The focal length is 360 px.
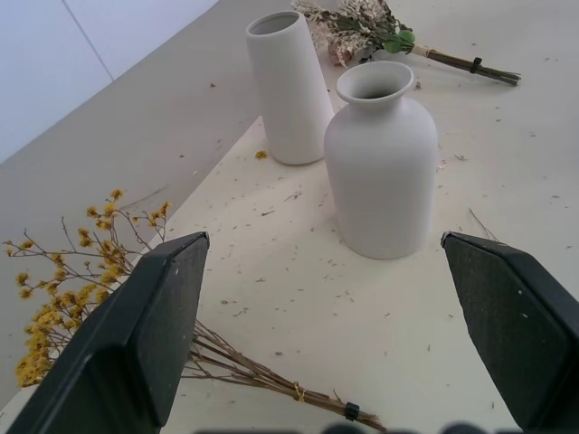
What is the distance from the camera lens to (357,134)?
0.218m

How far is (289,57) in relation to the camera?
312mm

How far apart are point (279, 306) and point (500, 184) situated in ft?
0.717

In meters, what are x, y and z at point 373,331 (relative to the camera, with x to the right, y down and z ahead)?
(0.058, 0.080, 0.253)

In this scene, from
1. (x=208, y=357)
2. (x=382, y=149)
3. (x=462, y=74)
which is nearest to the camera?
(x=382, y=149)

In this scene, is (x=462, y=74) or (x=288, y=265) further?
(x=462, y=74)

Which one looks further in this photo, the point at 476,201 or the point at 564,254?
the point at 476,201

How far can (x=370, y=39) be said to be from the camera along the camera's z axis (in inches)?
18.55

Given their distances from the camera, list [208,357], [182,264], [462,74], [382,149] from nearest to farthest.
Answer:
[182,264]
[382,149]
[208,357]
[462,74]

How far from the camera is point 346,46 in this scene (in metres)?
0.476

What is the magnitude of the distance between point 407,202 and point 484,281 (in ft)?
0.551

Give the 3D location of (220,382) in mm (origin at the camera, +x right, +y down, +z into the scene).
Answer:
(-50, 117, 255)

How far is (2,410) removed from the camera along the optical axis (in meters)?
0.281

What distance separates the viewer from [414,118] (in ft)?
0.703

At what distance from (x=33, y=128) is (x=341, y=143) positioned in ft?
1.930

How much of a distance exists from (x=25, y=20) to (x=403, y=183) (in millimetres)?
643

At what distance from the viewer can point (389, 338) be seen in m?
0.247

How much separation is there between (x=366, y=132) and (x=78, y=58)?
24.81 inches

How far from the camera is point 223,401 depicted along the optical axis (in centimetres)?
24.6

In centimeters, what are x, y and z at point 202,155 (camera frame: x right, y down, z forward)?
(-11.1, -7.9, 44.6)

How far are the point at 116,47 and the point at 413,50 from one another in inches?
21.83

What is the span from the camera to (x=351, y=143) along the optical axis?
222mm

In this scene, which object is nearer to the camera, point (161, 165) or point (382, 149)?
point (382, 149)
